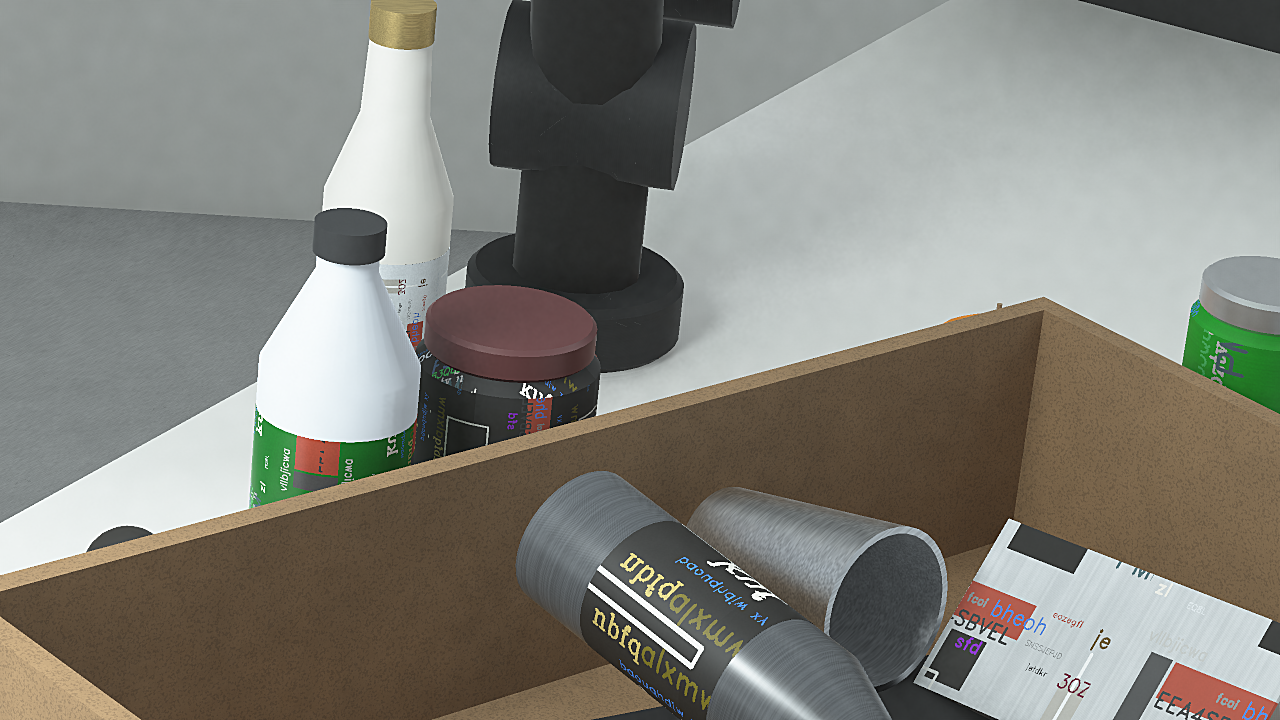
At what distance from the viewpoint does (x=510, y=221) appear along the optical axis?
173.11 inches

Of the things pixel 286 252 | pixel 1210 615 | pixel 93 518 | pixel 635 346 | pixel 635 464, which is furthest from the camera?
pixel 286 252

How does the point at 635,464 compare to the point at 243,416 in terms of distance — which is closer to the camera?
the point at 635,464

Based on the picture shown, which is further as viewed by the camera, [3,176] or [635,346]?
[3,176]

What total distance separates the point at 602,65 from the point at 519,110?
5.2cm

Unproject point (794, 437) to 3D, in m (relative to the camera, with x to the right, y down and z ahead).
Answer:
(0.068, 0.034, 1.912)

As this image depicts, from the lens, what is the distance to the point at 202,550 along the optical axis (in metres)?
1.702

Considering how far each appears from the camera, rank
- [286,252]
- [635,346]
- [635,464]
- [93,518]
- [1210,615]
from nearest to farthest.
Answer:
[1210,615], [635,464], [93,518], [635,346], [286,252]

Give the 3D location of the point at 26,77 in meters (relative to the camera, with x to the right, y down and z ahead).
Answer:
(-0.607, -0.280, 4.295)

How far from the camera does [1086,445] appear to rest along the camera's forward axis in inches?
78.40

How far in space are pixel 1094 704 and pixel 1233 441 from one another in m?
0.220

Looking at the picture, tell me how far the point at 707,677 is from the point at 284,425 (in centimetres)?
24.8

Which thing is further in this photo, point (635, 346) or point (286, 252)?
point (286, 252)

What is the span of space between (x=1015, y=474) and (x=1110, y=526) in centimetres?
5.9

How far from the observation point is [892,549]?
181.1 centimetres

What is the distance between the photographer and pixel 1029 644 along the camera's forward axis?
1777 millimetres

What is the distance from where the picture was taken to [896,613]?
1.817m

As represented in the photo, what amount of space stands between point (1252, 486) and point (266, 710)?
45.9cm

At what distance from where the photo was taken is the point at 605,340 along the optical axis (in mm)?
2166

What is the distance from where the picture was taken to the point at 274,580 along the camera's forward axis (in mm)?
1734

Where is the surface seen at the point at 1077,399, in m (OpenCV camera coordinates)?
(0.201, 0.018, 1.990)

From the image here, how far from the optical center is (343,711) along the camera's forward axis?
70.38 inches

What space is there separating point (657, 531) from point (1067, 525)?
385 mm
